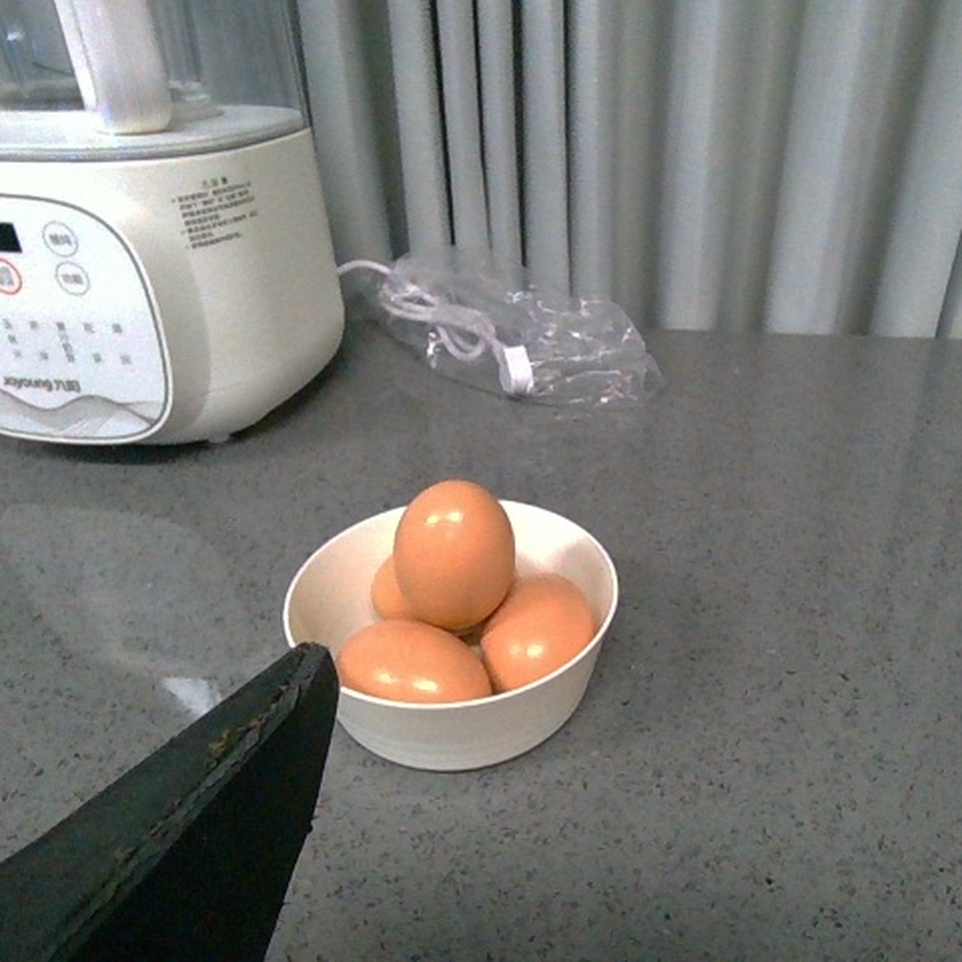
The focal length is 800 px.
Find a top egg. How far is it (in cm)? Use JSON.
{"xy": [453, 552], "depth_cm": 26.9}
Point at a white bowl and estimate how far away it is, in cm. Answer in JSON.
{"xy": [520, 712], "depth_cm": 25.3}
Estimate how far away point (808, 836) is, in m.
0.25
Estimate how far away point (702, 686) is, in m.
0.31
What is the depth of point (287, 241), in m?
0.47
